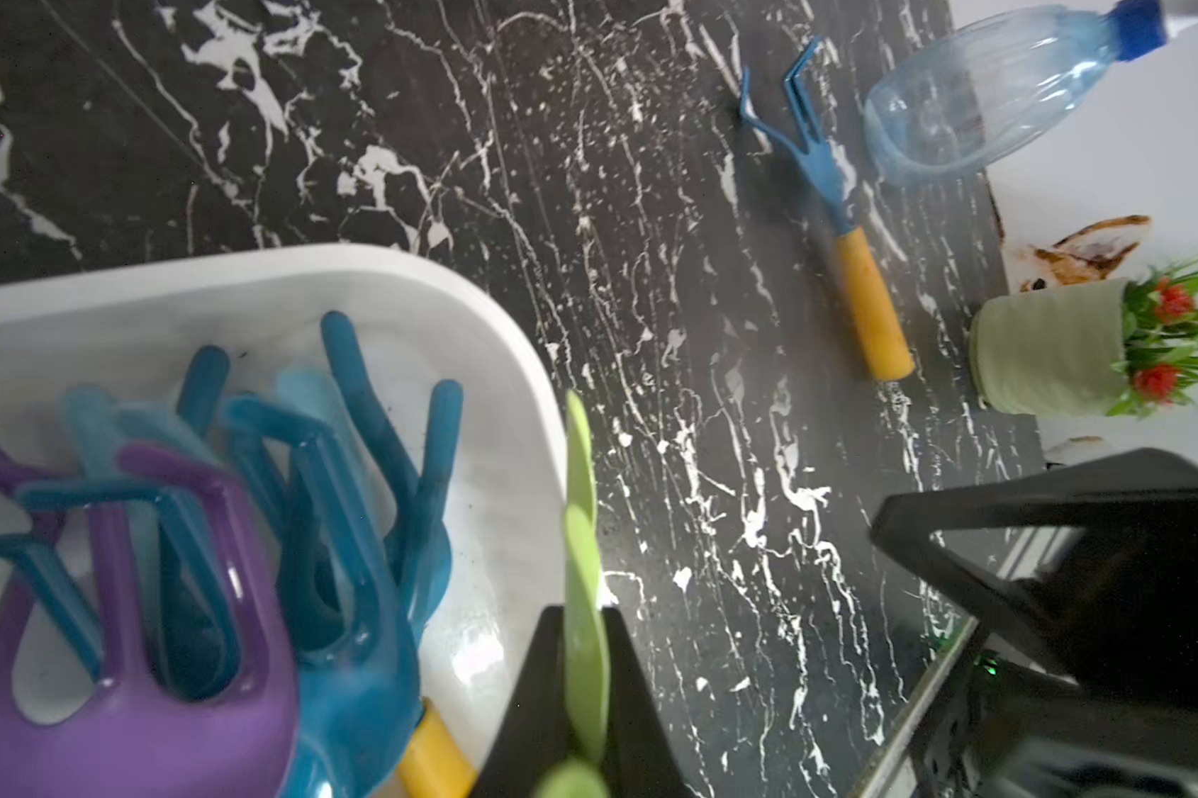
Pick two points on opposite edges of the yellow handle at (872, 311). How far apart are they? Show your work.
Actual size ≈ 9.6 cm
Edge pixels: (845, 234), (896, 379)
Size in pixels = √((896 - 845)² + (379 - 234)²) = 154 px
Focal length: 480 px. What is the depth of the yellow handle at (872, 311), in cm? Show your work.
Depth = focal length · actual size / size in pixels = 480 · 9.6 / 154 = 29.9 cm
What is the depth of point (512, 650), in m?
0.181
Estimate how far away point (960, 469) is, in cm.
39.5
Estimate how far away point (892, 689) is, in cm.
32.0
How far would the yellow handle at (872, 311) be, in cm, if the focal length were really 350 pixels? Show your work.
Depth = focal length · actual size / size in pixels = 350 · 9.6 / 154 = 21.8 cm
